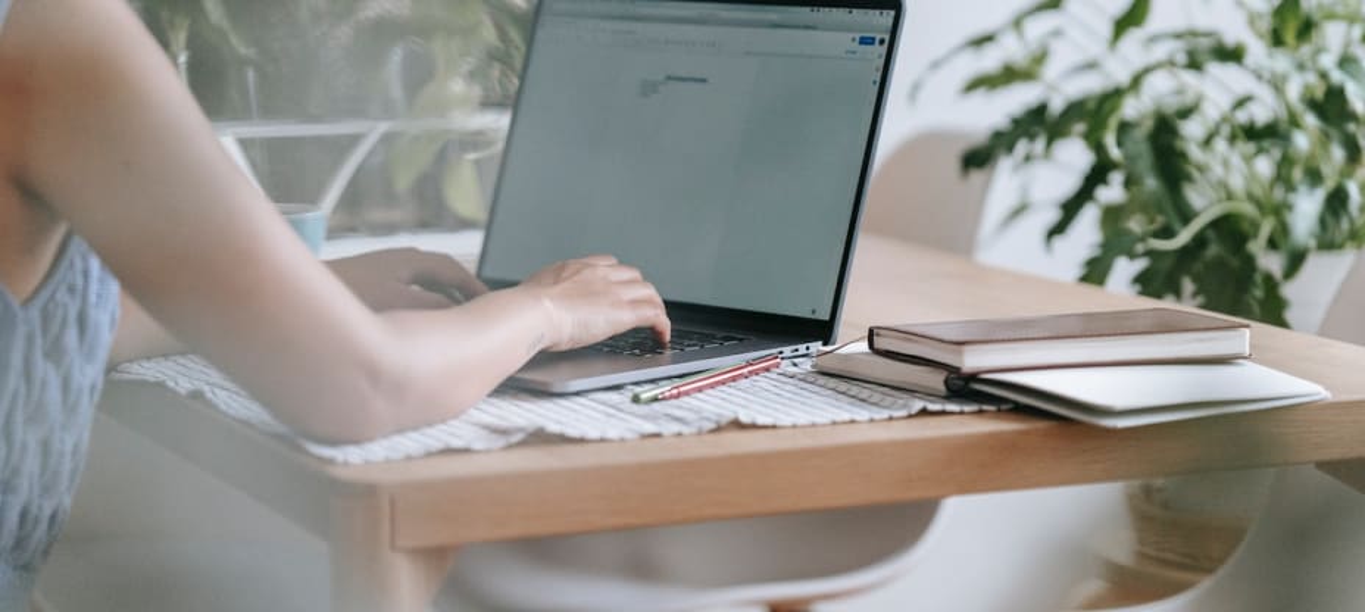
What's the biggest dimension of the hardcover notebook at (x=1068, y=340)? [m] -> 0.23
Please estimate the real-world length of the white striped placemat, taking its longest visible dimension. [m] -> 0.50
